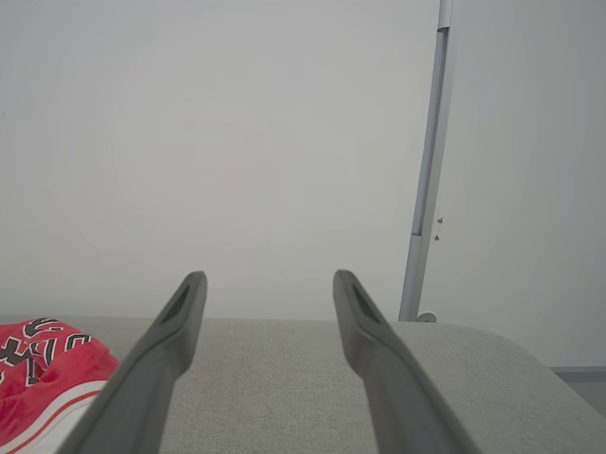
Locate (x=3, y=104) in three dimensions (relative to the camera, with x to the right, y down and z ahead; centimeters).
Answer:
(-53.4, -22.0, 48.7)

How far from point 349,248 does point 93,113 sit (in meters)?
0.548

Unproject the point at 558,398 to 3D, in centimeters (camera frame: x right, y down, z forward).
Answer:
(29.5, 19.8, 39.0)

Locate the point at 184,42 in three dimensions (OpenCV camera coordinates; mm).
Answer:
(-204, -318, 516)

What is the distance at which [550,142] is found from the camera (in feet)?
2.280

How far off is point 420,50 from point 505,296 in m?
0.575

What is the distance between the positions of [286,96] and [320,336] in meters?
0.411

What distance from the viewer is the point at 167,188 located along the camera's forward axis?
570 millimetres

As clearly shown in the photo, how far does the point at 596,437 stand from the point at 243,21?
710mm

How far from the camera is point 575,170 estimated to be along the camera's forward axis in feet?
2.361

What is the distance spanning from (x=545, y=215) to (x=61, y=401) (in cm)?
89.6

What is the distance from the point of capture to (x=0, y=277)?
1.832 feet

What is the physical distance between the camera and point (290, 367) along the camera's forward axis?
15.48 inches

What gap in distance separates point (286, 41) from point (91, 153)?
40.3cm

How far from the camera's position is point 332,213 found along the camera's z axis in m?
0.634

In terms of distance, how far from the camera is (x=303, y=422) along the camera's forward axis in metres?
0.314

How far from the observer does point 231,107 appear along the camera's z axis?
0.554m

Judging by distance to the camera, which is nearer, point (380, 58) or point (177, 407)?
point (177, 407)

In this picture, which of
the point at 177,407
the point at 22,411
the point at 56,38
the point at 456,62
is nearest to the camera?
the point at 22,411

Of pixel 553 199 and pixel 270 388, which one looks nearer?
pixel 270 388

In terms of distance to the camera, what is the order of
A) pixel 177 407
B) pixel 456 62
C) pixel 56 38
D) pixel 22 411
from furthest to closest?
pixel 456 62 → pixel 56 38 → pixel 177 407 → pixel 22 411

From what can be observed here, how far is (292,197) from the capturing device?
2.011 feet

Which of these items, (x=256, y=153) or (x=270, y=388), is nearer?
(x=270, y=388)
